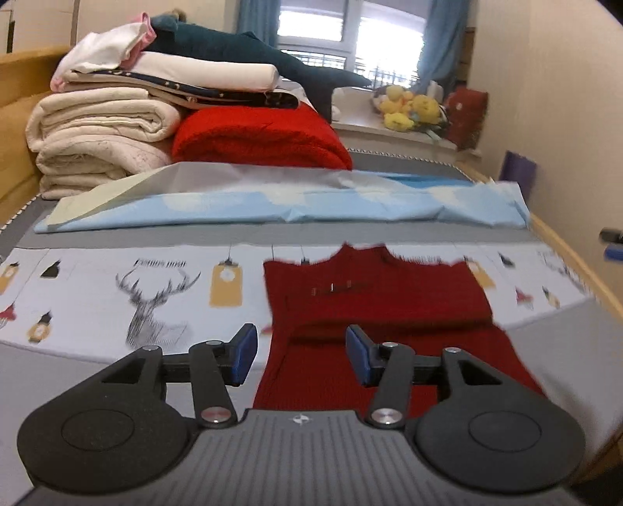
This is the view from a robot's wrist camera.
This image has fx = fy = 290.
Q: how much further is the dark teal plush at column 253, row 51 than the surface at column 145, row 269 from the cam
(in cm) Digits only.
A: 26
Q: how much further is the light blue folded sheet at column 292, row 210 than the white printed sheet at column 116, row 288 from the cam
(in cm) Digits only.
A: 30
Q: how much further is the red blanket at column 261, row 136 than the small dark red knitted garment at column 373, row 304 from the cam
(in cm) Digits only.
A: 28
Q: how much further is the surface at column 504, row 78 than the surface at column 279, row 329 from the cam
(in cm) Digits only.
A: 68
Q: how much further is the surface at column 440, row 73 than the surface at column 246, row 174 from the cam
(in cm) Digits only.
A: 72
Q: how much further is the surface at column 395, row 156 than the surface at column 257, row 307 from the cam
(in cm) Digits only.
A: 91
Q: How far from the white printed sheet at column 116, row 288 is the red blanket at column 261, row 136? (in cm) Digits only.
A: 57
